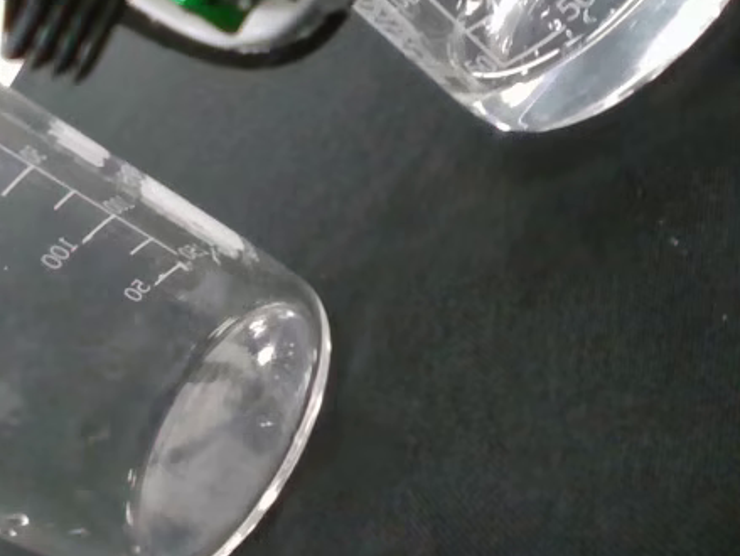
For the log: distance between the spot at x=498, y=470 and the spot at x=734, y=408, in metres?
Measured in 3D, the distance from the spot at x=498, y=470 to the spot at x=734, y=408 is 0.035 metres.
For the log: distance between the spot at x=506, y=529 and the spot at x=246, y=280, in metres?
Measured in 3D, the distance from the spot at x=506, y=529 to the spot at x=246, y=280 is 0.069 metres.
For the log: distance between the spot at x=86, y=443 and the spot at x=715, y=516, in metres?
Measured in 3D, the distance from the spot at x=86, y=443 to the spot at x=715, y=516 is 0.099 metres.
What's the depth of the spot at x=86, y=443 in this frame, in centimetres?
The spot at x=86, y=443 has a depth from the camera of 16.6 centimetres.
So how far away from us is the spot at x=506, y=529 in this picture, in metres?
From where the picture was taken, the spot at x=506, y=529 is about 0.131 metres away.
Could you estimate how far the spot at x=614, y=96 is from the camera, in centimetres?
Relative to the camera, the spot at x=614, y=96 sits at a depth of 15.9 centimetres.
